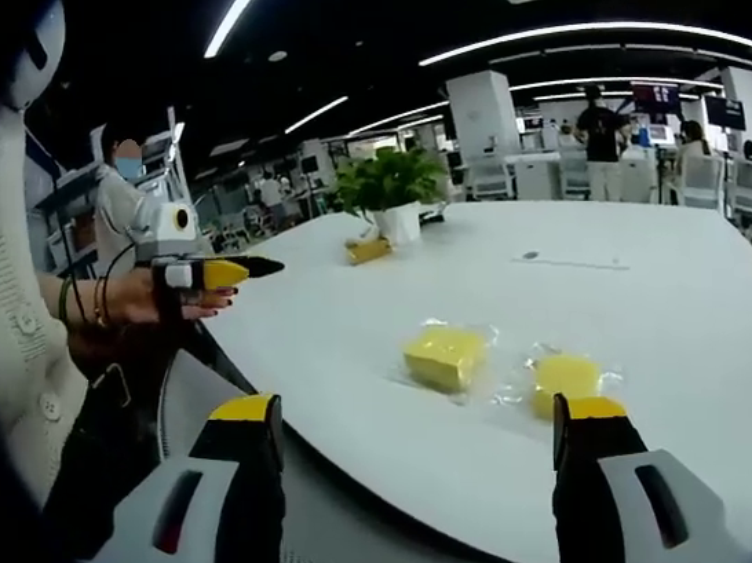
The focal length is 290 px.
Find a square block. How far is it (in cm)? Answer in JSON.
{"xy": [442, 354], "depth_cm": 36.2}
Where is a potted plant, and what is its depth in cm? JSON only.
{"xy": [391, 182], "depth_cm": 82.6}
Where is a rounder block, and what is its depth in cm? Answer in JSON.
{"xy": [566, 376], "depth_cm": 27.5}
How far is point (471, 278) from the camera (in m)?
0.637
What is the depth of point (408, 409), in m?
0.338
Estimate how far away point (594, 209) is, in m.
0.906
